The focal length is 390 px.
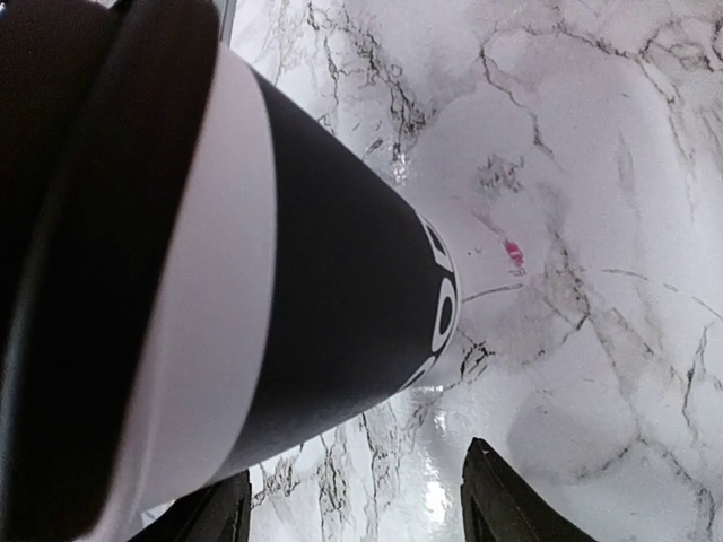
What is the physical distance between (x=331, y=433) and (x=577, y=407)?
0.090 m

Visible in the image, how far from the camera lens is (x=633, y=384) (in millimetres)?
88

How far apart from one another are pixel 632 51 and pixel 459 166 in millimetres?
79

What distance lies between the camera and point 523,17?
12.0 centimetres

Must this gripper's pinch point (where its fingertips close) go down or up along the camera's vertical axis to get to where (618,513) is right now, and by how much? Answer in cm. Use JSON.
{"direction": "down", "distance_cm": 2.2}

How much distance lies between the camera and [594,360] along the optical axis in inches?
3.77

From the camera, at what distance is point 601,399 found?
93 millimetres

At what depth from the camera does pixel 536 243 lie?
11.1 centimetres

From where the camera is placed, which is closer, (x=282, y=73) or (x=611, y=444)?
(x=611, y=444)

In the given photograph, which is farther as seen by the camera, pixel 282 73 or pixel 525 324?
pixel 282 73

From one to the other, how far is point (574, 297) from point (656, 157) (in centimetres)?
5.2

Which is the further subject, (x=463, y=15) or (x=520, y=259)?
(x=463, y=15)

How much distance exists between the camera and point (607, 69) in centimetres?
10.1

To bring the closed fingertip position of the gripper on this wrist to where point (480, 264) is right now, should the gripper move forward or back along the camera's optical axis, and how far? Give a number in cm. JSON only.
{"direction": "forward", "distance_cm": 2.7}

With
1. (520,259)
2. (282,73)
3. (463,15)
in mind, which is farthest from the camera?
(282,73)

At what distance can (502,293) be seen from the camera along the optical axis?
0.115 meters

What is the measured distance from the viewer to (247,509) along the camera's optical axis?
8.9 centimetres

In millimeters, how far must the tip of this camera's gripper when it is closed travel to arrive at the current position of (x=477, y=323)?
57

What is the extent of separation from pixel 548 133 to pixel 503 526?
0.373 ft

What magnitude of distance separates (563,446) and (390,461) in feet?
0.197

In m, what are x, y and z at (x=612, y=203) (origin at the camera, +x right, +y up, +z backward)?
(0.078, 0.019, -0.098)

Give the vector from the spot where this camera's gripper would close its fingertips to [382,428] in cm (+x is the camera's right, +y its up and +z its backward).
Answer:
(1.0, -0.5, -3.7)

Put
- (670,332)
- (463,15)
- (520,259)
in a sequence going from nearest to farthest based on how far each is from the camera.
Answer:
(670,332) → (520,259) → (463,15)

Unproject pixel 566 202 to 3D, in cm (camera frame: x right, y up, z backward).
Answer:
(6.6, 2.0, -10.7)

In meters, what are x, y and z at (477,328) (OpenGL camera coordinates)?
(0.039, -0.019, -0.118)

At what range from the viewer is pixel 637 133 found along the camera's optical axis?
0.095 m
